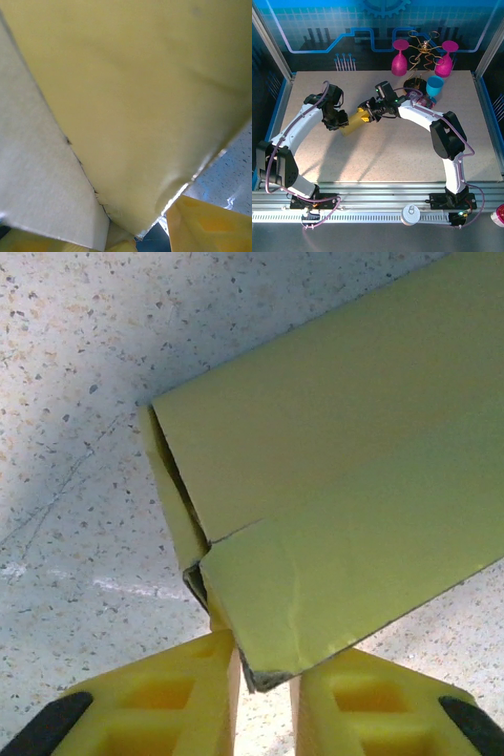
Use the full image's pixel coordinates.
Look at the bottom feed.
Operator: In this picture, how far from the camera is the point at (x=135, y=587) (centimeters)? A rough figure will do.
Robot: 23 cm
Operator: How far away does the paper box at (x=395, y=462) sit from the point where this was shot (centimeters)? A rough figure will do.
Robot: 9 cm
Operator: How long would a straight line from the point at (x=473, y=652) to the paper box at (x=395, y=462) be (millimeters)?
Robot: 280 mm
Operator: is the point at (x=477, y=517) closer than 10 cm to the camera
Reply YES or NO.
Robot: YES
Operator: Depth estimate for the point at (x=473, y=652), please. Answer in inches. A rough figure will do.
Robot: 12 in
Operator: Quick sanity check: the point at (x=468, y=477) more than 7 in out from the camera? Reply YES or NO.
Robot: NO
